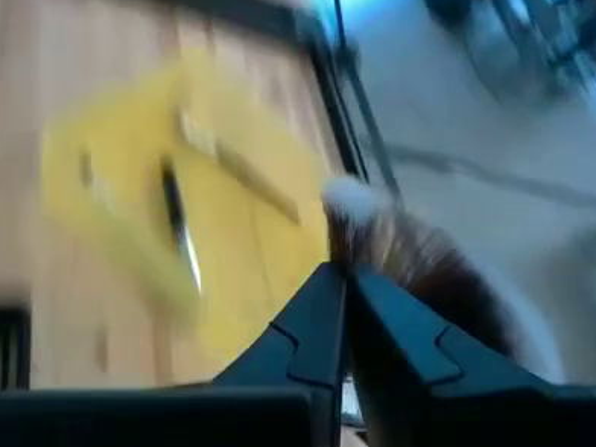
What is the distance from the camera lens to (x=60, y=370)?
0.316 meters

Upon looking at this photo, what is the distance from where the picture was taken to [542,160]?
3.142m

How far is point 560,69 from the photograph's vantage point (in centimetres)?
325.9

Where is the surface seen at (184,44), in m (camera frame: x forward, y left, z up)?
(0.522, 0.120, 0.190)

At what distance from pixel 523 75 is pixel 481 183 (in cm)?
120.0

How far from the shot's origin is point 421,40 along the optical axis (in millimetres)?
2995

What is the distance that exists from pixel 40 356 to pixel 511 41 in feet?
11.551

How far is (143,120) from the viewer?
44.3 cm

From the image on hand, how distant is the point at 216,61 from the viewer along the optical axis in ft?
1.756

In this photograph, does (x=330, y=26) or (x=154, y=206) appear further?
(x=330, y=26)

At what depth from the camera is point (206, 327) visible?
1.260 ft

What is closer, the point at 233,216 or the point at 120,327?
the point at 120,327

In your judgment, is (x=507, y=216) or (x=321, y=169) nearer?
(x=321, y=169)

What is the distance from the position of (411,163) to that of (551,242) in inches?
40.11

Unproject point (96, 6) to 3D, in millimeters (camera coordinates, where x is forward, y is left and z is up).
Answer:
(475, 196, 211)

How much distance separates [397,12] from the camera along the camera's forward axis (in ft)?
9.817

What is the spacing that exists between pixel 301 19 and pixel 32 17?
0.336 metres
